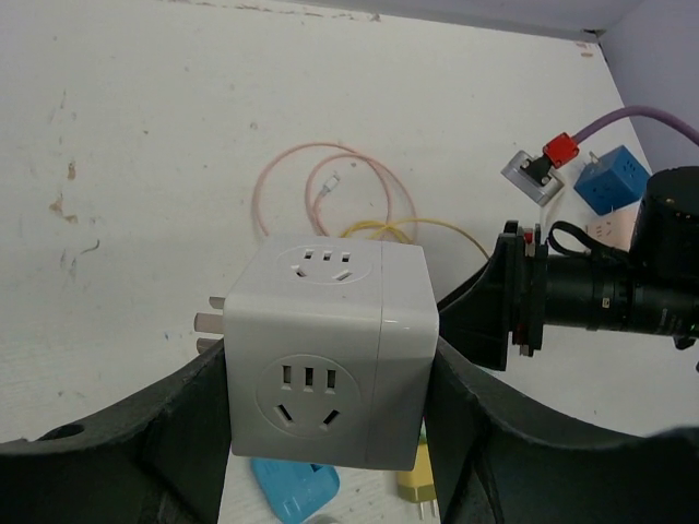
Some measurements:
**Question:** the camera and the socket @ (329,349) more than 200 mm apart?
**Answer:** no

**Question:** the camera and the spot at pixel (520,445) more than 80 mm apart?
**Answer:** no

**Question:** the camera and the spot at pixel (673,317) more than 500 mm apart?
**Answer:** no

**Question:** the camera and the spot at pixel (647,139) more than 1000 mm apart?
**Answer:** no

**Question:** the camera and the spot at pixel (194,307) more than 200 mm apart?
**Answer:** yes

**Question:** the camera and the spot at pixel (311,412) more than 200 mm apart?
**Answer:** no

